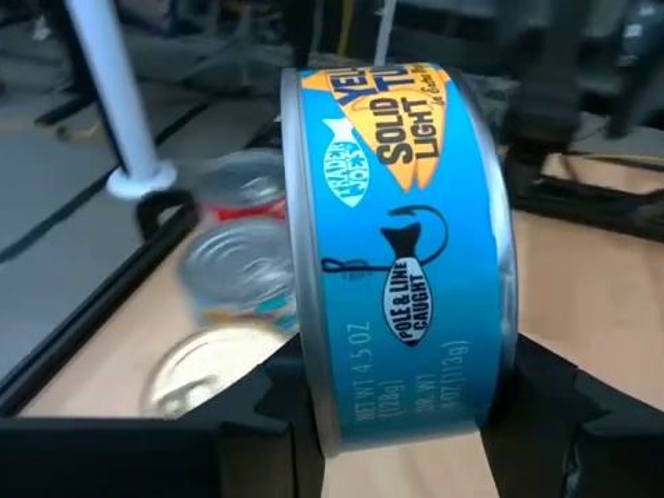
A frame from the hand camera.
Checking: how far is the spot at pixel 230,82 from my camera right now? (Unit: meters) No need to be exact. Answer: About 2.95 meters.
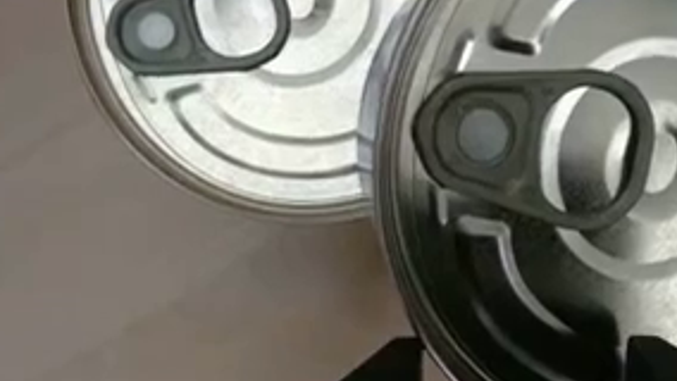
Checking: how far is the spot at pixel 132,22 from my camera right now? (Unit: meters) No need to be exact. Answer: About 0.18 meters.
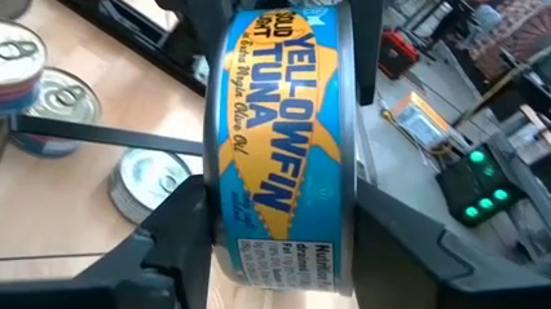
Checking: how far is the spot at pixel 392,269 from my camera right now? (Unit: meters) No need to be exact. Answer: About 0.08 meters.
